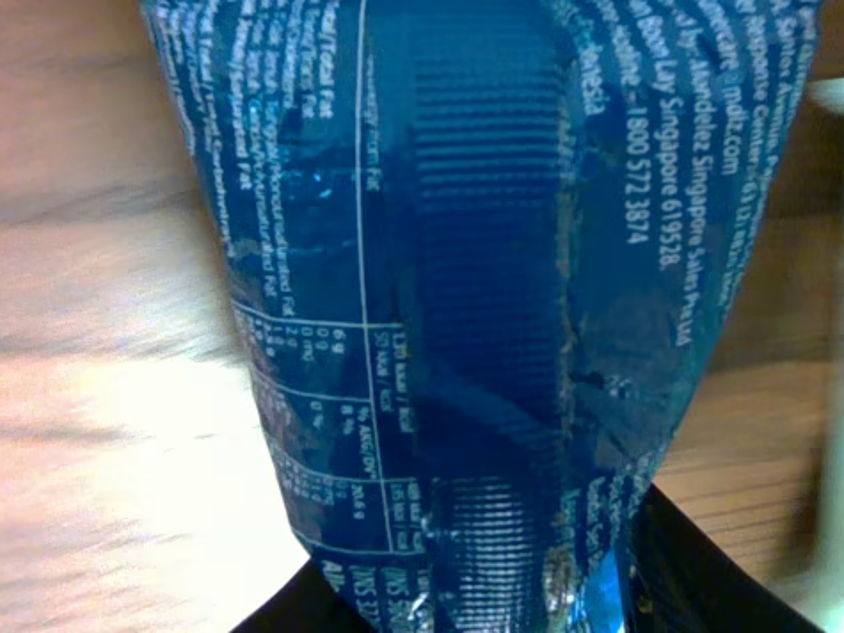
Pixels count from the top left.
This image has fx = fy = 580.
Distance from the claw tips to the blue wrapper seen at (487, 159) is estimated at 0.066 metres.
